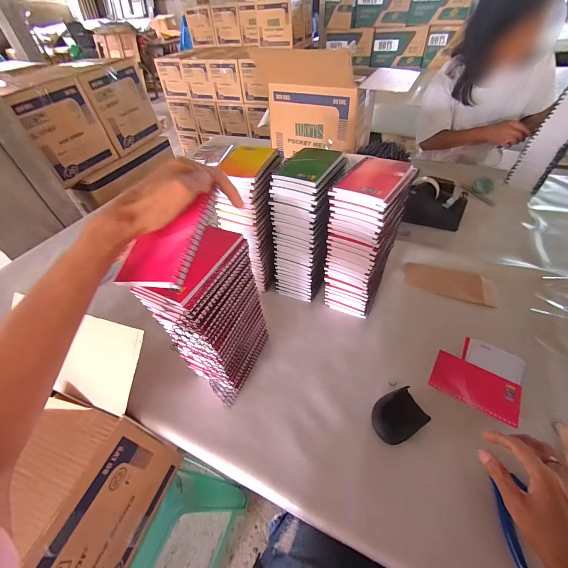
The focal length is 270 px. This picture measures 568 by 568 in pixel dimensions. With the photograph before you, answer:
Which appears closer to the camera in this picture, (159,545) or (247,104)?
(159,545)

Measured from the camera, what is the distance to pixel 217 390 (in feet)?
1.398

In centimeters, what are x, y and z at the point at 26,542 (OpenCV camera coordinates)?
(-30.3, 30.4, 32.3)

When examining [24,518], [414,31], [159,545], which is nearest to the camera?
[24,518]

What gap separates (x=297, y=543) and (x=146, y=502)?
289 millimetres

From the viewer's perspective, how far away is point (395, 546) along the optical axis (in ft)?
1.133

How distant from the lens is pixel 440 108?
3.282 ft

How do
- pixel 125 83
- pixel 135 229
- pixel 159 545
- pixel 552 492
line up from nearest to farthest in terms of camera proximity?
pixel 135 229, pixel 552 492, pixel 159 545, pixel 125 83

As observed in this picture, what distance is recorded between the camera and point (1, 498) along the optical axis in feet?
0.675

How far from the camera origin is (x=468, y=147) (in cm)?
103.8

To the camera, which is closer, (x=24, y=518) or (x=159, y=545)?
(x=24, y=518)

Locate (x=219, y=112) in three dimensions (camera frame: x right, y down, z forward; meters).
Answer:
(-0.480, -1.282, 2.058)

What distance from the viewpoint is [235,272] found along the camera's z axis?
37.8 cm

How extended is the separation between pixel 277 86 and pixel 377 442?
968 millimetres

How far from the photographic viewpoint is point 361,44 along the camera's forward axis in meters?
2.060

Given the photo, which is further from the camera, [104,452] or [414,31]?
[414,31]

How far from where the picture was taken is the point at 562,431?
0.412 meters

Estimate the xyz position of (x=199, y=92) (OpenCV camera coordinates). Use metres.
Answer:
(-0.608, -1.374, 1.973)

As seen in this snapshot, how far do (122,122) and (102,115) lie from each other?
0.261 ft

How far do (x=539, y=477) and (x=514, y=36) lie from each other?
3.894 feet

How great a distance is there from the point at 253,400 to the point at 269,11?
2.327 meters

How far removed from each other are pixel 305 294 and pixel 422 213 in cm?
42.6

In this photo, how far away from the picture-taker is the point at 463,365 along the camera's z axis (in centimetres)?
48.2
